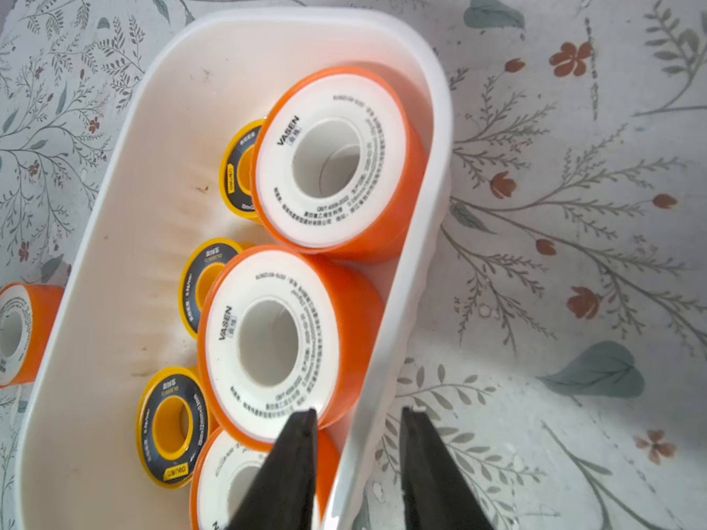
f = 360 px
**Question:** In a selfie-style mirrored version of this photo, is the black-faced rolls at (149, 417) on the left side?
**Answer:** No.

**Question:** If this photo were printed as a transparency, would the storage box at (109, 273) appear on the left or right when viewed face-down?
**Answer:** Right.

